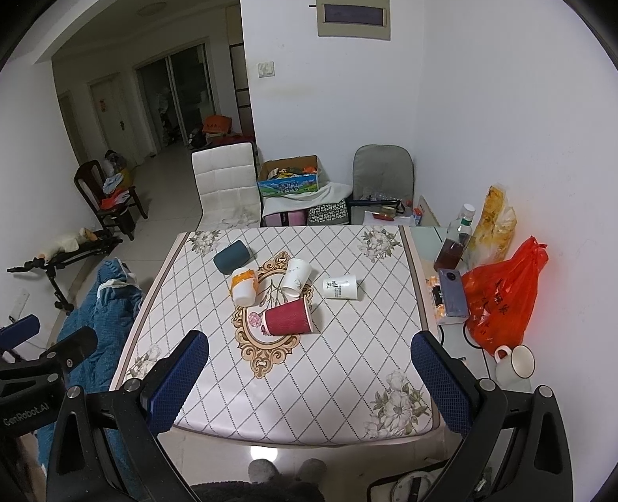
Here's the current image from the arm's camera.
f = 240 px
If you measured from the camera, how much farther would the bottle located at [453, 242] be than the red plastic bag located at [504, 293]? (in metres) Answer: How much farther the bottle located at [453, 242] is than the red plastic bag located at [504, 293] from the camera: 0.186m.
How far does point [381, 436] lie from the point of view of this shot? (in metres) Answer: The estimated depth of point [381, 436] from the camera is 0.390m.
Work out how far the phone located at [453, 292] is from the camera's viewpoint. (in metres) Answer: Measured from the camera, the phone located at [453, 292] is 0.567m away.
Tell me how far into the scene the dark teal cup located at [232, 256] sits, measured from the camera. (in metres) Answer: The dark teal cup located at [232, 256] has a depth from the camera of 0.722m.
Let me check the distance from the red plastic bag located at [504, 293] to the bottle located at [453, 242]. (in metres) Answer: The vector from the red plastic bag located at [504, 293] to the bottle located at [453, 242] has a length of 0.230m.
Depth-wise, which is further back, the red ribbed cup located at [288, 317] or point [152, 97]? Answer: Comparing how far the red ribbed cup located at [288, 317] and point [152, 97] are from the camera, the farther is point [152, 97].
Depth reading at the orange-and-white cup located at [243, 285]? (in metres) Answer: The orange-and-white cup located at [243, 285] appears at a camera distance of 0.625m.
